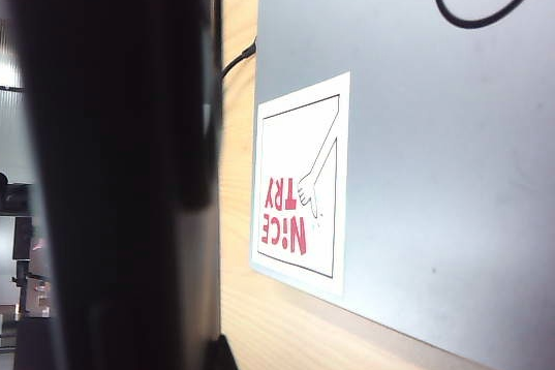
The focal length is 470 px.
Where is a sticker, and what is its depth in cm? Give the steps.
Pixel: (298, 243)
Edge pixels: (296, 286), (303, 89)
Size in the image = √((303 − 296)² + (286 − 89)²) = 197 px
True size ≈ 9.4 cm
Depth = focal length × true size ÷ size in the image = 470 × 9.4 ÷ 197 = 22.4 cm
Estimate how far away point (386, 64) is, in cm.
16.9
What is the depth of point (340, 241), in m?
0.189
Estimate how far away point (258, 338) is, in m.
0.306
